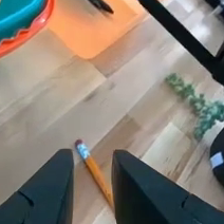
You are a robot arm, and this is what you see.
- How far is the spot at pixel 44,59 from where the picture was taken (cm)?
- That's 37.8cm.
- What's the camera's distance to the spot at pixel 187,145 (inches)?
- The depth is 16.9in.
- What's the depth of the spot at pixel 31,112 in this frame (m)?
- 0.329m, roughly.
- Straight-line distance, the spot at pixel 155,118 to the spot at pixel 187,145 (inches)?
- I get 2.0in.
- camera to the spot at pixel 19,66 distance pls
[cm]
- About 35.3cm from the camera.
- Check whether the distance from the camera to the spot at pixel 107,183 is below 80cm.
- yes
